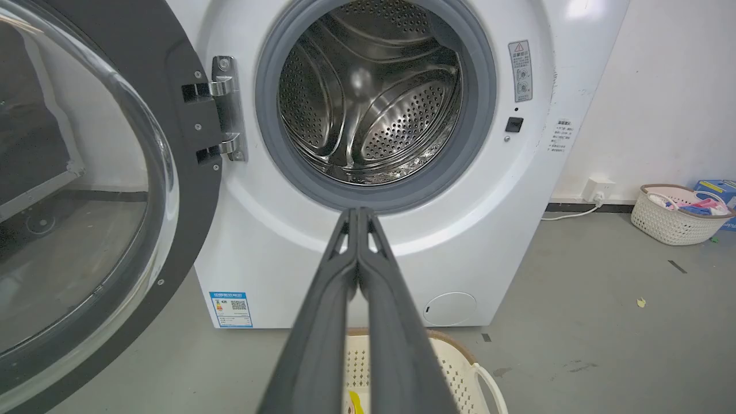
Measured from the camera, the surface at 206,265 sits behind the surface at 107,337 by 263 millimeters.
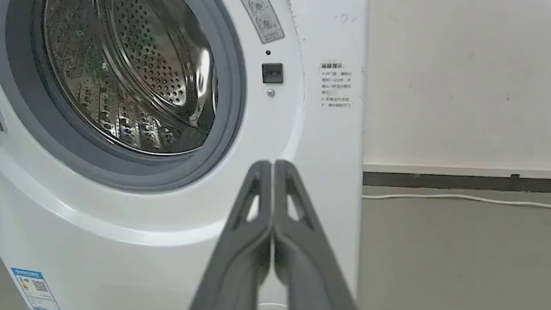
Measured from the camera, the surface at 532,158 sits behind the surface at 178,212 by 386 millimeters.
